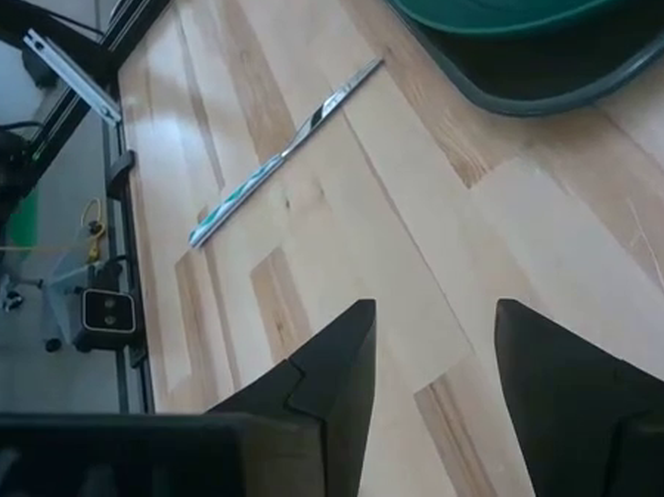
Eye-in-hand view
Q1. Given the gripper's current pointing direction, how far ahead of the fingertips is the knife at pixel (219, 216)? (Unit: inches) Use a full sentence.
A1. Along the gripper's pointing direction, the knife at pixel (219, 216) lies ahead of the fingertips by 11.6 in.

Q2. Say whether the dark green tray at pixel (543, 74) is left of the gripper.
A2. No.

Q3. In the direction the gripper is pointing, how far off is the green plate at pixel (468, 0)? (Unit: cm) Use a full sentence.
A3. The along-axis distance from the fingertips to the green plate at pixel (468, 0) works out to 23.0 cm.

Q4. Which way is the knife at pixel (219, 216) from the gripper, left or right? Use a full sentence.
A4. With respect to the fingers, the knife at pixel (219, 216) is located on the left.

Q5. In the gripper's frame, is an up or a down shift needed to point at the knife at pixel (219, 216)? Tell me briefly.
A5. Move the gripper down.

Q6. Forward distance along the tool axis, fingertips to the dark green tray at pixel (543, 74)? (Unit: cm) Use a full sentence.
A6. In the pointing direction, the distance still to close between the jaws and the dark green tray at pixel (543, 74) is 16.6 cm.

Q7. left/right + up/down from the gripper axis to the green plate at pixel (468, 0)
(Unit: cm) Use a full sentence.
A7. The gripper should go 3.7 cm to the right and 8.7 cm up.

